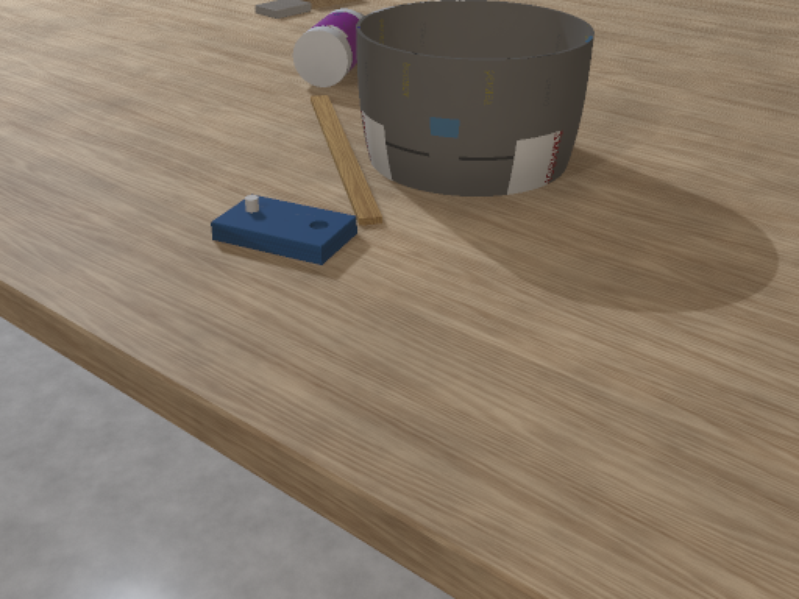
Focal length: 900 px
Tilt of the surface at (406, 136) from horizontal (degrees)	84
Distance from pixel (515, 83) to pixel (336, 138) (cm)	18.5
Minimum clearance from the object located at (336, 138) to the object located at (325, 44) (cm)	3.6
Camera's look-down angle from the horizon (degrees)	31
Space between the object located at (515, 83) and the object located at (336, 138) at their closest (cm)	1.1
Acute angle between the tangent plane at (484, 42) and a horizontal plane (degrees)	88
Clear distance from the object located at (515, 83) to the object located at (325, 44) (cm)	11.2
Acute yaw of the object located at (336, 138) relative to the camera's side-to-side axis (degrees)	78
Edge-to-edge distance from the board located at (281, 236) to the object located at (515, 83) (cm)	7.9
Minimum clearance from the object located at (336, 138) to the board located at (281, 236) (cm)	1.1
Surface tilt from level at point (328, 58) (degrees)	90
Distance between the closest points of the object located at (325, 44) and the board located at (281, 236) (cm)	27.7
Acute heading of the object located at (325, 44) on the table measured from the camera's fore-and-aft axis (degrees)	13
